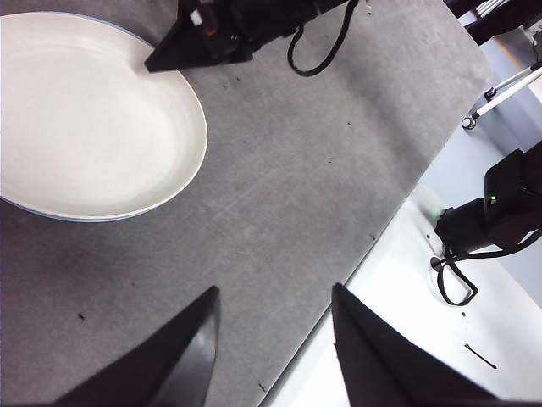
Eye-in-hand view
Input: Could you estimate how far the spot at pixel (416,377) is from the camera? Give it in m. Digits only.
Output: 0.072
Input: How far back from the lens is the spot at pixel (406,120)? Give it in m. Digits only.
Output: 0.595
Input: What's the distance from my viewpoint to the spot at pixel (7,387)? Give it in m. Digits only.
Output: 0.249
Input: What distance is the spot at pixel (429,245) from the camera at? Give it in m. Digits only.
Output: 0.506
Input: Looking at this photo, is the spot at pixel (257,261) or the spot at pixel (195,19) farther from where the picture was taken?
Output: spot at pixel (257,261)
Input: Depth to the spot at pixel (450,376), please. Give it in m. Digits only.
Output: 0.073
